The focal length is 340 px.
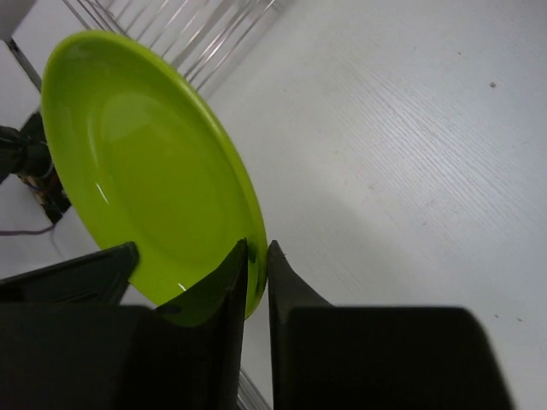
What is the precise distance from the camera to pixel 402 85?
16.64 inches

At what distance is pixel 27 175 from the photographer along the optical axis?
1.872 feet

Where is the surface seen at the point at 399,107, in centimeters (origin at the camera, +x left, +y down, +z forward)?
(-16.0, -13.1, 42.3)

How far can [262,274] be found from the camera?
0.146 m

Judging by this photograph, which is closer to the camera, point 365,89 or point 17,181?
point 365,89

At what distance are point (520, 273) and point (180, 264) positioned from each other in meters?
0.373

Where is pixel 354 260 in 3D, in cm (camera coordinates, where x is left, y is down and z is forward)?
(-10.3, 6.5, 42.9)

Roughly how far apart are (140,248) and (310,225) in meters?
0.268

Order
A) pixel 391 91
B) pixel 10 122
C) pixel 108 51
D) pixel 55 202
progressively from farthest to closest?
pixel 10 122 → pixel 55 202 → pixel 391 91 → pixel 108 51

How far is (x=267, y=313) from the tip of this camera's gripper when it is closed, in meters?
0.337

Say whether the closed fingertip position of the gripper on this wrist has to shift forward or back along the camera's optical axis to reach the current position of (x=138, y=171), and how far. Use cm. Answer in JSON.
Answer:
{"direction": "forward", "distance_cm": 4.7}

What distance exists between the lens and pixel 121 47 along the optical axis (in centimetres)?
13.8

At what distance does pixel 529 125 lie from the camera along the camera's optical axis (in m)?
0.376

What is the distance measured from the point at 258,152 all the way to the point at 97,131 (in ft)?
0.982

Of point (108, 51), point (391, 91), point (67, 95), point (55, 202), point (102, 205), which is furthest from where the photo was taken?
point (55, 202)

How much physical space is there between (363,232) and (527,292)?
188mm

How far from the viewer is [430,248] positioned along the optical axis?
40.1cm

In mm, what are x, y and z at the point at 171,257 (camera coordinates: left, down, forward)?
(66, 31, 215)

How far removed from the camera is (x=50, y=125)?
0.620 ft

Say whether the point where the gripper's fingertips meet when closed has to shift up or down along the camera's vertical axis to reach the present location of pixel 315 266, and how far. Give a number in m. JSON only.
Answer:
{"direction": "down", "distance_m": 0.059}

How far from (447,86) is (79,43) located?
1.321 feet

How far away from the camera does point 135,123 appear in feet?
0.595

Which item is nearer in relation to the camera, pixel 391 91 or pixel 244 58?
pixel 391 91

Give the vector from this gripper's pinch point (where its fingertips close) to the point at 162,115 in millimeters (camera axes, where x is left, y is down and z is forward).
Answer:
(51, -65, 22)

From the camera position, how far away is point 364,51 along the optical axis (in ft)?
1.445

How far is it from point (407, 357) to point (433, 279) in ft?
1.363
